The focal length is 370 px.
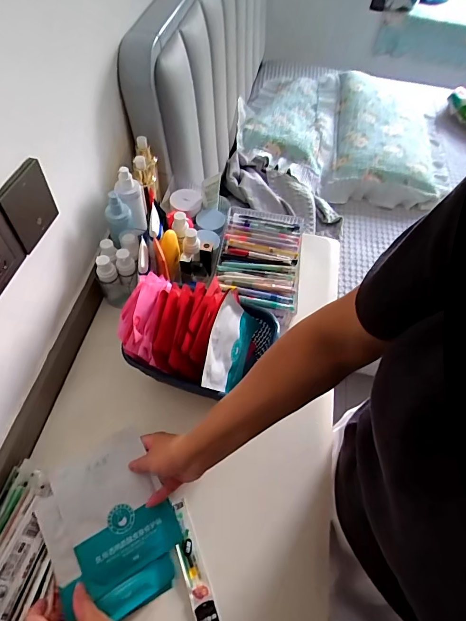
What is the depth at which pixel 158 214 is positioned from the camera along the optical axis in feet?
2.134

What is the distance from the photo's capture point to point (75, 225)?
57.4 cm

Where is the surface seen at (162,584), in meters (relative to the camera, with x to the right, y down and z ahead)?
(-0.090, 0.349, 0.469)

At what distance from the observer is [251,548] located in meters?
0.511

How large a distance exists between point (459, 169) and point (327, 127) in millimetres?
559

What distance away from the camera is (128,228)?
635mm

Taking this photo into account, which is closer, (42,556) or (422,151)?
(42,556)

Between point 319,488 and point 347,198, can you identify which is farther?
point 347,198

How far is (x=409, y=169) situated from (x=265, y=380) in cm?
116.4

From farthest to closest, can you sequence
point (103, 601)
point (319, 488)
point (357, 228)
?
1. point (357, 228)
2. point (319, 488)
3. point (103, 601)

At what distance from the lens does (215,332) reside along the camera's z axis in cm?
48.1

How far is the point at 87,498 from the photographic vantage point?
500 mm

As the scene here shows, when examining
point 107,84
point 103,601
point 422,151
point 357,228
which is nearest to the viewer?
point 103,601

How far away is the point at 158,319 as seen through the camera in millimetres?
526

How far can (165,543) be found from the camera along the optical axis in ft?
1.591

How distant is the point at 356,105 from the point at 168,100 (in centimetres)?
90.1

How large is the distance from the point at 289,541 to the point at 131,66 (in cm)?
79.9

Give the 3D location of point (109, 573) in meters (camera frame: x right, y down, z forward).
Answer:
(-0.153, 0.328, 0.459)

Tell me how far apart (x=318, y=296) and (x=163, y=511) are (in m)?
0.539

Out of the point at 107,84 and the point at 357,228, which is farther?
the point at 357,228

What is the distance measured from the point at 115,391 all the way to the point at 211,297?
0.247 metres

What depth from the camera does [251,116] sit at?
1309 mm

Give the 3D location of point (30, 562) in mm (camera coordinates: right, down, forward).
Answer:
(-254, 317, 463)
